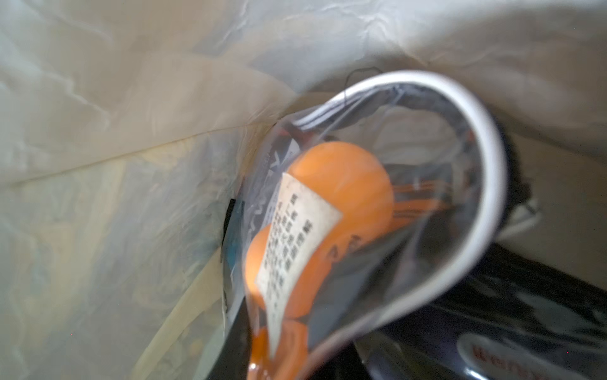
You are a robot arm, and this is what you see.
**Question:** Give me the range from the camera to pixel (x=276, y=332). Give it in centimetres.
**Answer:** 7.2 cm

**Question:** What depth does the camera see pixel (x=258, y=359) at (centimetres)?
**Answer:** 6.4 cm

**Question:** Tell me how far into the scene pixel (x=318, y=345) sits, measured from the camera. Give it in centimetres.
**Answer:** 6.4 cm

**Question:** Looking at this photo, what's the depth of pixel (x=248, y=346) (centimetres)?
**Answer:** 6.5 cm

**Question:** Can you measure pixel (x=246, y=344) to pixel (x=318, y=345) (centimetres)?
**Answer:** 2.3 cm

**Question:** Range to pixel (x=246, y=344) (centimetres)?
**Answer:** 6.7 cm

